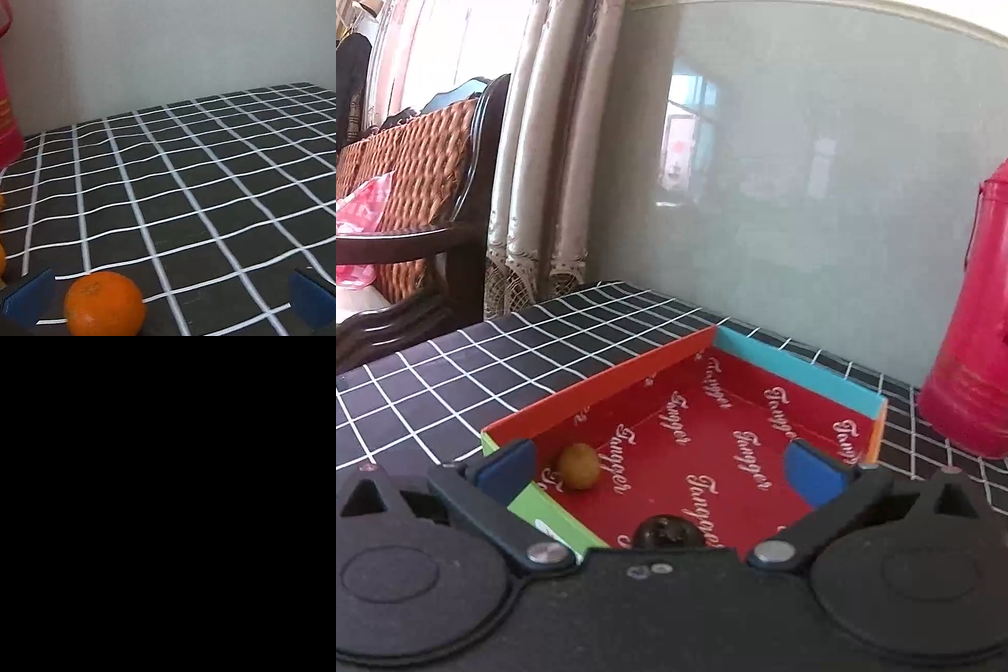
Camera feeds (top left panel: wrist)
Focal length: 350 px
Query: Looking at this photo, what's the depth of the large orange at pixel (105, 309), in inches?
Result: About 6.1 inches.
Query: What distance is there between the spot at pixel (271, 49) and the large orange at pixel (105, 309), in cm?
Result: Roughly 54.4 centimeters in a straight line.
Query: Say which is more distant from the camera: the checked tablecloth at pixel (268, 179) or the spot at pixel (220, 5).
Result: It's the spot at pixel (220, 5).
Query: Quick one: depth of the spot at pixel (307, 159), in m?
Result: Around 0.330 meters.
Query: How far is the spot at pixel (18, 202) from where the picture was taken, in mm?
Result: The spot at pixel (18, 202) sits about 318 millimeters away.
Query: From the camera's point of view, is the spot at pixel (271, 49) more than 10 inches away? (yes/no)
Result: Yes
